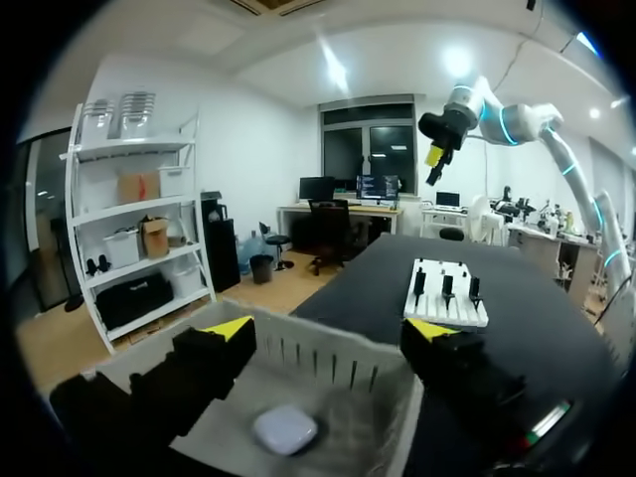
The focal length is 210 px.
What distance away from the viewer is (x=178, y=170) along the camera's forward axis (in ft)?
4.154

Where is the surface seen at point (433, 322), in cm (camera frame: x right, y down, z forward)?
(17.5, 13.0, 29.5)

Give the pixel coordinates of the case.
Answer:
(284, 430)

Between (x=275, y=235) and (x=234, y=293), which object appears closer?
(x=234, y=293)

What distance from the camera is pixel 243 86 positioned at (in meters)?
2.029

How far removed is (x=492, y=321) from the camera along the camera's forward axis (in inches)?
10.15

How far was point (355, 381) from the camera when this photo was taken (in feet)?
0.560

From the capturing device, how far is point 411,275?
18.45 inches

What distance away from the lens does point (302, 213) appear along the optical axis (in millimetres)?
3367

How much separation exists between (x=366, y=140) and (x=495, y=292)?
3320mm

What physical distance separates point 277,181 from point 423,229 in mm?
2151

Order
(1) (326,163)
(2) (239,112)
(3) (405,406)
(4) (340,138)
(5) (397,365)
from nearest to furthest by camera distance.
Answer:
(3) (405,406) < (5) (397,365) < (2) (239,112) < (4) (340,138) < (1) (326,163)

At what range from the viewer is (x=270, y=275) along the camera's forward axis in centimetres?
219.3

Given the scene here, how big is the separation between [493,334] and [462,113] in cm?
45.5

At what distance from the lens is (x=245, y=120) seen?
2221 millimetres

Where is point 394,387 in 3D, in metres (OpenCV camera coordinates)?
(0.061, 0.133, 0.152)

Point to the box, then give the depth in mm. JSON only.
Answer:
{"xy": [328, 362], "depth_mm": 180}

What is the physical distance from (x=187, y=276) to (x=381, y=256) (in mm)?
1622

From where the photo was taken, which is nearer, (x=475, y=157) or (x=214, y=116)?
(x=214, y=116)
